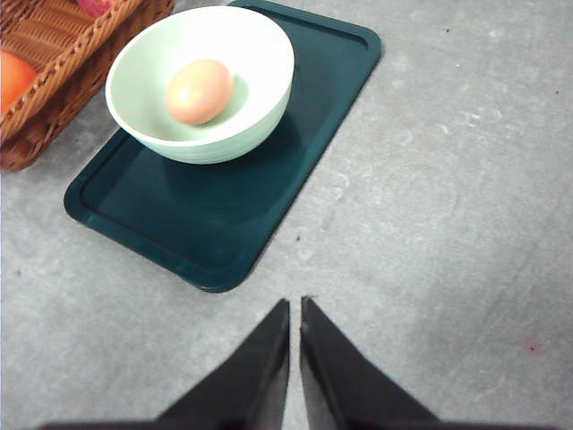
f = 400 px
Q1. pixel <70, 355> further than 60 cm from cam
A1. no

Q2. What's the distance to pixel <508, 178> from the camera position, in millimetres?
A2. Its depth is about 293 mm.

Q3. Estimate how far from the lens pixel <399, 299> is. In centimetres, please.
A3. Maybe 26.1 cm.

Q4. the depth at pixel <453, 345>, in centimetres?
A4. I'd estimate 24.6 cm.

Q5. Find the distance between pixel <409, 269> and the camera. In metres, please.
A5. I'd say 0.270 m.

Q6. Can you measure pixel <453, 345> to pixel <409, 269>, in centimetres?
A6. approx 5.3 cm

